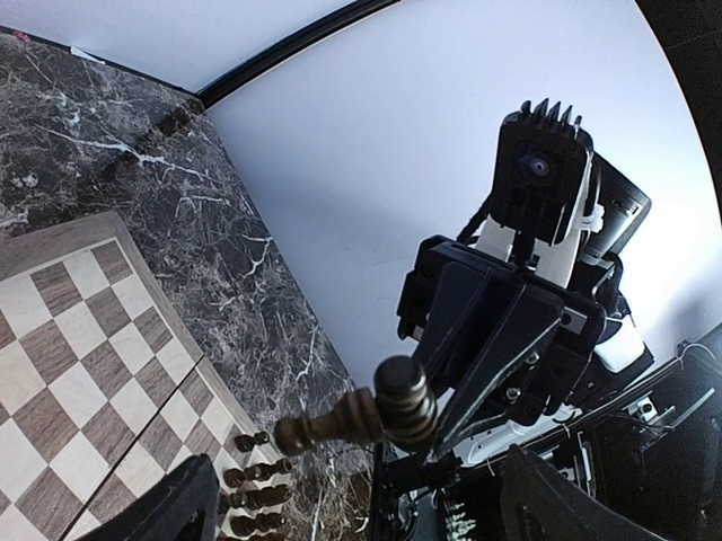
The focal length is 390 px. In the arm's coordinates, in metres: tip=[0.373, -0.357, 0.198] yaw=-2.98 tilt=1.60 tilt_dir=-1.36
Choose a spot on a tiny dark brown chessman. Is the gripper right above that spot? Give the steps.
Tiny dark brown chessman: pixel (264, 523)
Going straight down, the gripper lands at: (70, 537)
Offset right in the picture: about 0.103 m
Offset up in the picture: about 0.080 m
Picture right, in the arm's axes = (cos(yaw), sin(yaw)) = (cos(-2.98), sin(-2.98)) = (-0.987, -0.161)
Picture up, in the arm's axes = (-sin(yaw), cos(yaw)) = (0.161, -0.987)
Move = offset right * picture right + offset up * picture up = 0.103 * (-0.987, -0.161) + 0.080 * (0.161, -0.987) = (-0.089, -0.096) m
Goal = tip + move = (0.373, -0.357) + (-0.089, -0.096) = (0.284, -0.453) m
Length of the move = sqrt((-0.089)^2 + (-0.096)^2) = 0.131 m
Lined up (within 0.02 m)? 0.131 >= 0.02, so no
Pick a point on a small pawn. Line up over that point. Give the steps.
Small pawn: pixel (246, 442)
Going straight down, the gripper lands at: (70, 537)
Offset right in the picture: about 0.083 m
Offset up in the picture: about 0.153 m
Picture right, in the arm's axes = (cos(yaw), sin(yaw)) = (cos(-2.98), sin(-2.98)) = (-0.987, -0.161)
Picture up, in the arm's axes = (-sin(yaw), cos(yaw)) = (0.161, -0.987)
Move = offset right * picture right + offset up * picture up = 0.083 * (-0.987, -0.161) + 0.153 * (0.161, -0.987) = (-0.057, -0.164) m
Goal = tip + move = (0.373, -0.357) + (-0.057, -0.164) = (0.316, -0.521) m
Length of the move = sqrt((-0.057)^2 + (-0.164)^2) = 0.174 m
Lined up to begin with (within 0.02 m)? 0.174 >= 0.02, so no
